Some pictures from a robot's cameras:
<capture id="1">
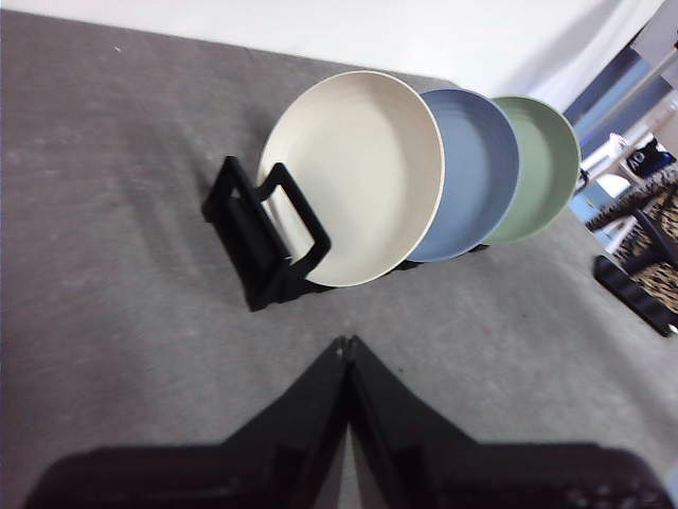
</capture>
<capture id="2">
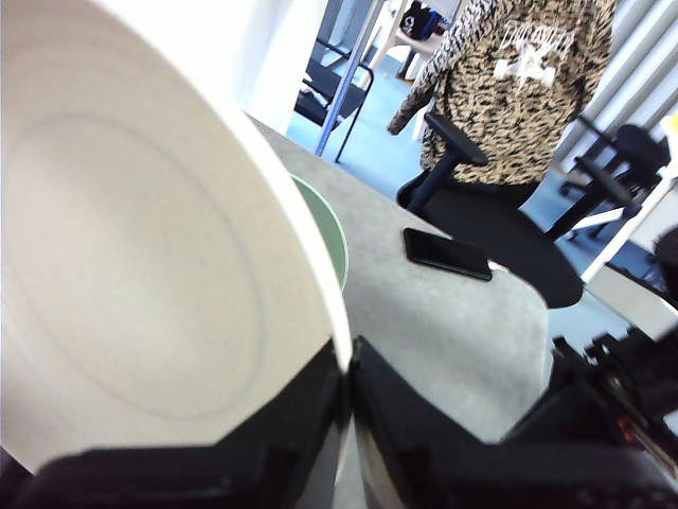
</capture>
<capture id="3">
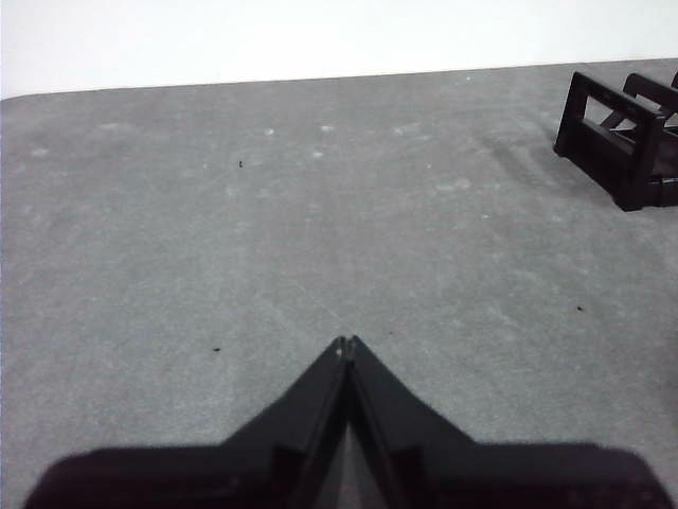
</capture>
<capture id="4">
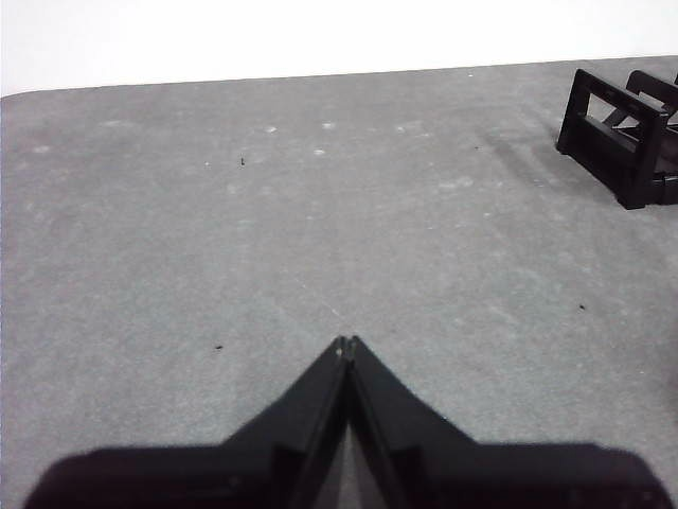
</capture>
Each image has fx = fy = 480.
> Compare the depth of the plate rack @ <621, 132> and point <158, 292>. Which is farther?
plate rack @ <621, 132>
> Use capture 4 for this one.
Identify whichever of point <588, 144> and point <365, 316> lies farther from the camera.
point <588, 144>
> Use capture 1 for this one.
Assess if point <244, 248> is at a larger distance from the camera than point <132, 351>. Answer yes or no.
Yes.
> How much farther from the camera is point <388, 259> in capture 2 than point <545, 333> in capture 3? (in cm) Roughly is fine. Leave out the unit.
50
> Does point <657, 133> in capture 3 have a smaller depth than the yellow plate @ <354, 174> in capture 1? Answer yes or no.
Yes.
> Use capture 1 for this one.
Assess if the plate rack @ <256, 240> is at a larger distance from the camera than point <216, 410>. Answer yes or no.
Yes.
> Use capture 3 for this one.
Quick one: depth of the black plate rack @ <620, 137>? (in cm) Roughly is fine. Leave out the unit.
41
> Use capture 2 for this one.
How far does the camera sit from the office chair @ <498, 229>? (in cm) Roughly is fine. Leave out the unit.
157
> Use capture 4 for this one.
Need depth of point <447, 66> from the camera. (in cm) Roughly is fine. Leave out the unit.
73
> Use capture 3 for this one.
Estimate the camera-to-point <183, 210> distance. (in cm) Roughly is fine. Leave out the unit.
40
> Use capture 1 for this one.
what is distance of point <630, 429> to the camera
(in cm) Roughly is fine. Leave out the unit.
60
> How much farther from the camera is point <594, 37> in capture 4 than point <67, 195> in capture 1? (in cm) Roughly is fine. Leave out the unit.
32
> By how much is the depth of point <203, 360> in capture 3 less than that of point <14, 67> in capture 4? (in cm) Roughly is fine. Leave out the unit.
38
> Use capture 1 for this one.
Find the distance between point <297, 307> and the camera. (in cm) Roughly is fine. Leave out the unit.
47
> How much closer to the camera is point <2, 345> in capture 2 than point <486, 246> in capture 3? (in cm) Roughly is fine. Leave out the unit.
17
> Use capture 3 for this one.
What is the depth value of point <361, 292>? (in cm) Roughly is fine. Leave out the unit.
31
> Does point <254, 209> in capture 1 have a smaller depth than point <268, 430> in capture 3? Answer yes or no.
No.
